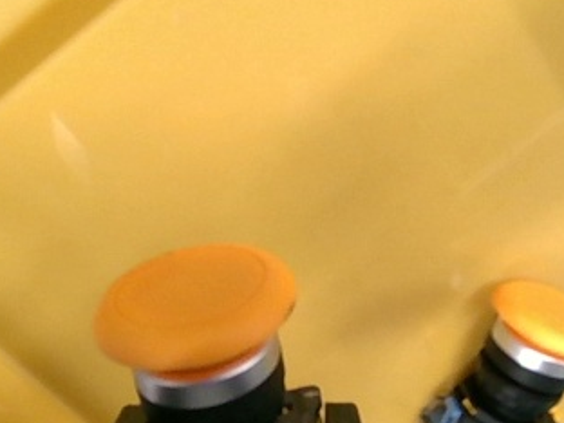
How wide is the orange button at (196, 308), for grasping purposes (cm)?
4.0
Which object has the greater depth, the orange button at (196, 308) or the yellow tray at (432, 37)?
yellow tray
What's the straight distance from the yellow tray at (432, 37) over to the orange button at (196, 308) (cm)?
11.4
